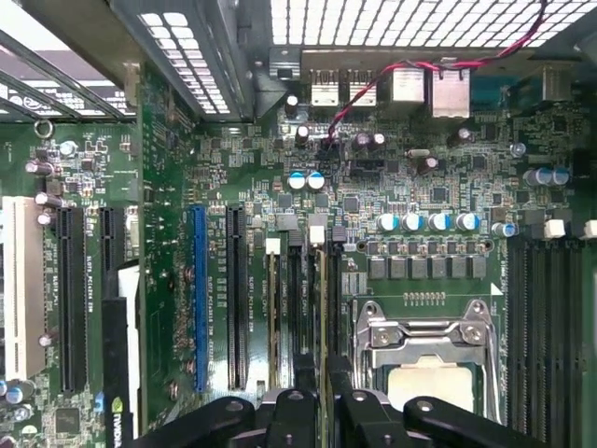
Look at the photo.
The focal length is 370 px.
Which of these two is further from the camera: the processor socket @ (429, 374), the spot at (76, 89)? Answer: processor socket @ (429, 374)
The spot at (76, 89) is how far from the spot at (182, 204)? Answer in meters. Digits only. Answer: 0.060
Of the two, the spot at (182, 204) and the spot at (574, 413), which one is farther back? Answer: spot at (574, 413)
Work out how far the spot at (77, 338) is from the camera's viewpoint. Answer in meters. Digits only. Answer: 0.181
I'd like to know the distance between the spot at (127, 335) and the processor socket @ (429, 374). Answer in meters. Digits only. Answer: 0.143
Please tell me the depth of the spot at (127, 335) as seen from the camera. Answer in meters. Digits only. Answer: 0.117
